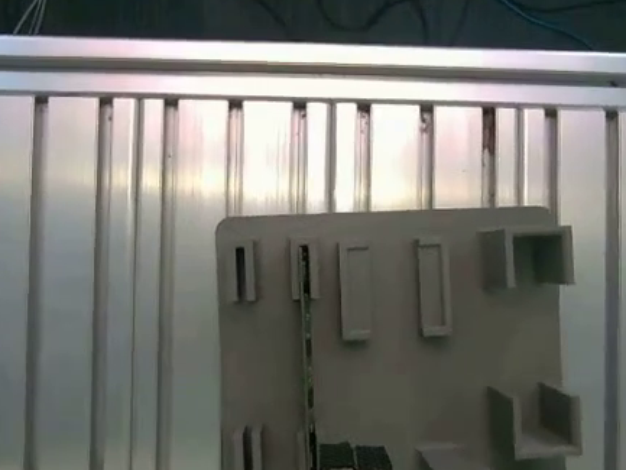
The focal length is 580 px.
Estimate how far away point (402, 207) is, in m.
0.35
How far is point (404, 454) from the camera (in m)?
0.34
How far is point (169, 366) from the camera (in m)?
0.35
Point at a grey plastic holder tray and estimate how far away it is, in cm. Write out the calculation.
Pixel: (434, 304)
Opposite edges: (221, 372), (560, 363)
Size in pixels = √((560 − 221)² + (372 − 363)²) = 339 px
Actual size ≈ 20.5 cm
Distance from the camera = focal length × actual size ÷ size in pixels = 580 × 20.5 ÷ 339 = 35.1 cm
